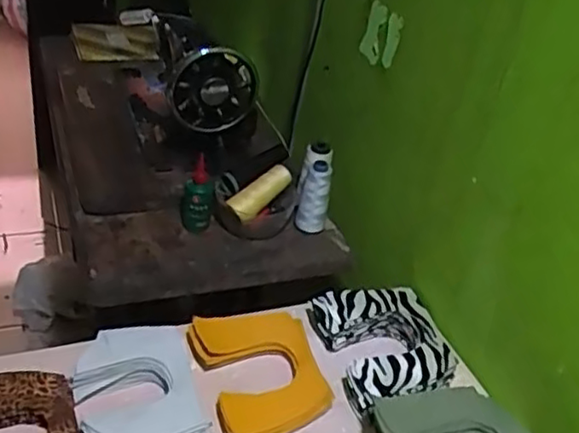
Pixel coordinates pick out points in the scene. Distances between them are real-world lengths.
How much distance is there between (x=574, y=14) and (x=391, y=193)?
385 mm

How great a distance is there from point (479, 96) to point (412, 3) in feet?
0.692

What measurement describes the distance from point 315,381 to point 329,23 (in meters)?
0.618

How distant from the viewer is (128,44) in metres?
1.503

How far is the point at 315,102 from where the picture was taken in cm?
116.6

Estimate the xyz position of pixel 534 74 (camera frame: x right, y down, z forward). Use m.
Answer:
(0.255, -0.148, 0.691)

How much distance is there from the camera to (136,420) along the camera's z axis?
2.175 ft

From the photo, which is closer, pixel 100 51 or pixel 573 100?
pixel 573 100

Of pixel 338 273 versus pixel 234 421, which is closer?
pixel 234 421

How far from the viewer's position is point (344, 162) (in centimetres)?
105.6

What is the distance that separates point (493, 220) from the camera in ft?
2.616

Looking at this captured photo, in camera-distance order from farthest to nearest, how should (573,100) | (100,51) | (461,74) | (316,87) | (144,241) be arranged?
(100,51)
(316,87)
(144,241)
(461,74)
(573,100)

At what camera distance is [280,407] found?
71.3cm

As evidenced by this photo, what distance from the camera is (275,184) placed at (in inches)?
39.26

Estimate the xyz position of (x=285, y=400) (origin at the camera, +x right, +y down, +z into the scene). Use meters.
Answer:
(-0.005, 0.198, 0.719)

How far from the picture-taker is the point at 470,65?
0.776 metres

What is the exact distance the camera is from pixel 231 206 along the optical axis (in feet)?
3.141

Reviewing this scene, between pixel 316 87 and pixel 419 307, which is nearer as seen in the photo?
pixel 419 307

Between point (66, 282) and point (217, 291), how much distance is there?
0.923 m

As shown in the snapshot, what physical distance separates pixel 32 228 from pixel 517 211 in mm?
1741

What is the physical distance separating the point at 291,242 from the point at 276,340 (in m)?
0.267

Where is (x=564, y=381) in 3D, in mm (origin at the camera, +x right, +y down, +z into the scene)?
(288, 173, 710)

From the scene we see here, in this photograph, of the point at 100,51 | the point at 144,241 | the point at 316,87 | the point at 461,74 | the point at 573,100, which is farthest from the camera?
the point at 100,51
